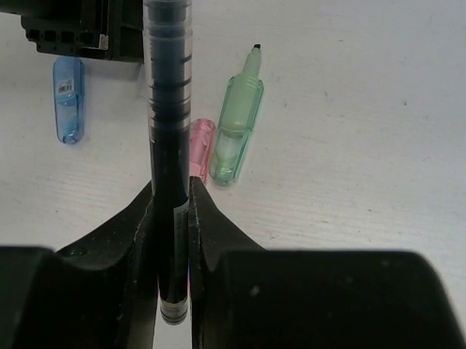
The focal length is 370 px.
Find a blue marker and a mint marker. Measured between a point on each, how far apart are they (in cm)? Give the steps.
Blue marker: pixel (68, 102), depth ≈ 31.7 cm
Mint marker: pixel (235, 124), depth ≈ 27.0 cm
Gap across the image ≈ 14.0 cm
Depth gap = 31.7 - 27.0 = 4.7 cm
Straight-line distance = √(gap across the image² + depth gap²) = √(14.0² + 4.7²) = 14.8 cm
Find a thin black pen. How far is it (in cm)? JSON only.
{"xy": [168, 92], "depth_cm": 8.0}
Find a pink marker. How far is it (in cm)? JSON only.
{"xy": [201, 149], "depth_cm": 27.3}
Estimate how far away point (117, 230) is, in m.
0.091
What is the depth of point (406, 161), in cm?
24.3
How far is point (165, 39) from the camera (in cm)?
7.5
